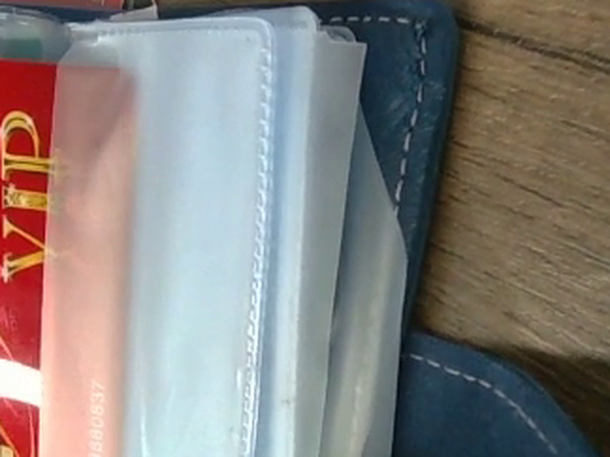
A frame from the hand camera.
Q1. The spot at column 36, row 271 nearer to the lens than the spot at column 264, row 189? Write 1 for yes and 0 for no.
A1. 0

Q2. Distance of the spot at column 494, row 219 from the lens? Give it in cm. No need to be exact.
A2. 9 cm.

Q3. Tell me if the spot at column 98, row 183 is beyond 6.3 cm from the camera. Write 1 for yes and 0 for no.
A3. 1

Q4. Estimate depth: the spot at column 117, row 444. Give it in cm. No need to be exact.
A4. 12 cm.

